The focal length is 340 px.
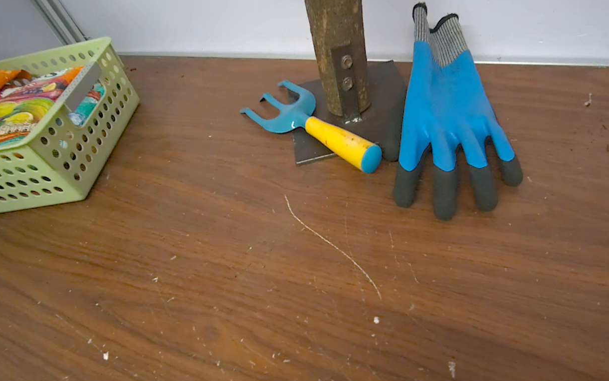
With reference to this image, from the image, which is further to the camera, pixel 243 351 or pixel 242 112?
pixel 242 112

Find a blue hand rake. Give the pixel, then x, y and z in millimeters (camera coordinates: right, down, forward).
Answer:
(313, 124), at (12, -65, 375)

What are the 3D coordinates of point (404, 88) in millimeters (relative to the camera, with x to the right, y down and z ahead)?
(119, -110, 408)

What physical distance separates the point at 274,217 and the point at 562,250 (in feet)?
0.794

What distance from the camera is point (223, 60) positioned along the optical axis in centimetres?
58.6

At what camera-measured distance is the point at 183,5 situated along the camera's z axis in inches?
22.33

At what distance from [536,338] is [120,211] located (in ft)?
1.348

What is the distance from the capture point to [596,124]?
0.317 meters

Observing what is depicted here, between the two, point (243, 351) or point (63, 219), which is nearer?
point (243, 351)

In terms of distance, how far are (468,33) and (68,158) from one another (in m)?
0.488

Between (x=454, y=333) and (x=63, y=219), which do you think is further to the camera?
(x=63, y=219)

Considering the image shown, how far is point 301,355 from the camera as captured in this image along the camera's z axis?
0.768ft

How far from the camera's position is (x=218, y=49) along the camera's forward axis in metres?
0.592

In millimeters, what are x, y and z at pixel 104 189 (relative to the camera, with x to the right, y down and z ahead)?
(-243, 1, 425)

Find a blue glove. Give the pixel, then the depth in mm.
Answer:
(448,114), 331 mm

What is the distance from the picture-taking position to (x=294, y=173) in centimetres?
36.4

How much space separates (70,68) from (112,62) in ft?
0.223

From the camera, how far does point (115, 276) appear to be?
1.073 feet

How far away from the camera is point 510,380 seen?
0.631 feet
